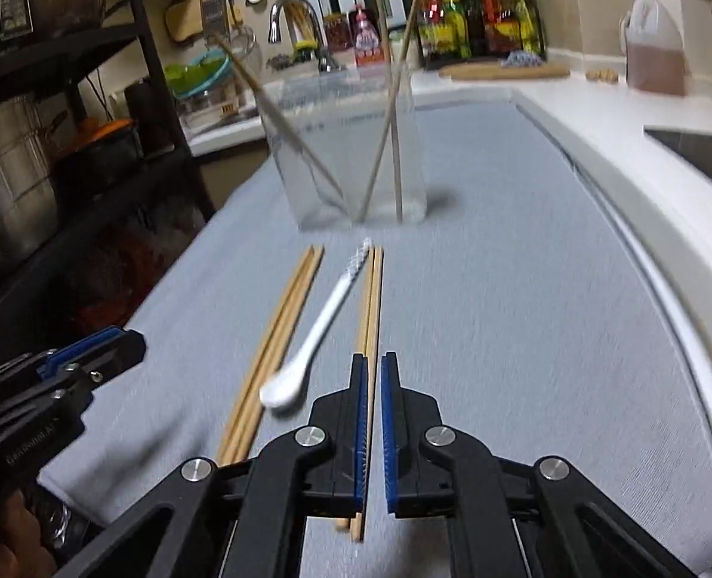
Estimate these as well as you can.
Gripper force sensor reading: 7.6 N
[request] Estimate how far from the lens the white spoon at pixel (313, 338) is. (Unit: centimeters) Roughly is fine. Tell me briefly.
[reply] Depth: 25 cm.
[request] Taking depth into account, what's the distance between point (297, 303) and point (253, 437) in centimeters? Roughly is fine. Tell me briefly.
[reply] Best guess: 12 cm.
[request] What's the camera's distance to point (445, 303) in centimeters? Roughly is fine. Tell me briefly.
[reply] Approximately 25 cm.
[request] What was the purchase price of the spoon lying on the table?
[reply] The photo cannot show its price.
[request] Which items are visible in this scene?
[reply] The scene contains chopsticks, a spoon, a transparent container holding sticks, bottles, a tap, shelves with pots, and gripper jaws.
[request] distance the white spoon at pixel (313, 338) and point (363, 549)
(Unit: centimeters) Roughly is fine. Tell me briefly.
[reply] Looks like 14 cm.
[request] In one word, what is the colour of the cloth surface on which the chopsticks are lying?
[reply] Grey
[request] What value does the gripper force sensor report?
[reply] It reports 7.6 N.
